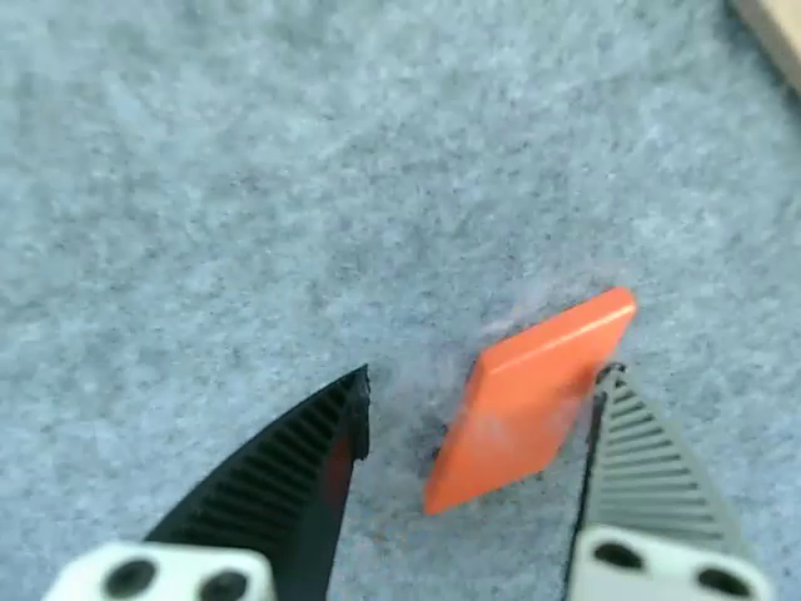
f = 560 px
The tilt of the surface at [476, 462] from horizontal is 4 deg.
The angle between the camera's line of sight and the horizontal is 58 deg.
